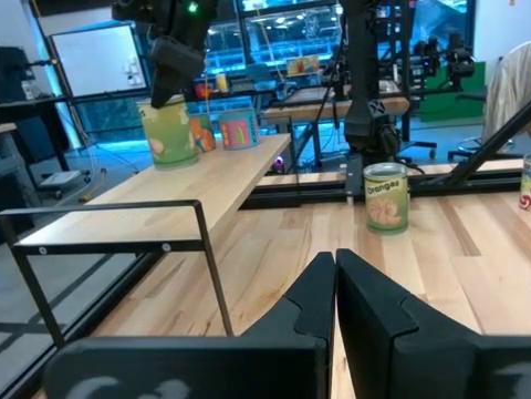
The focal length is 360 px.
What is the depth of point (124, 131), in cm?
399.6
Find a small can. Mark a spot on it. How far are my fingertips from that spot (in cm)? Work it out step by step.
Where the fingertips would meet: at (332, 265), depth ≈ 11.0 cm
Small can: at (237, 121), depth ≈ 57.1 cm
Ahead = object depth - fingertip depth = 57.1 - 11.0 = 46.1 cm
Right of the fingertips ≈ -10.8 cm
Down from the fingertips ≈ -14.9 cm
Straight-line distance = sqrt(ahead^2 + right^2 + down^2) = sqrt(46.1^2 + (-10.8)^2 + (-14.9)^2) = 49.6 cm
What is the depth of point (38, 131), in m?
3.53
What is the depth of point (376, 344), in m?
0.07
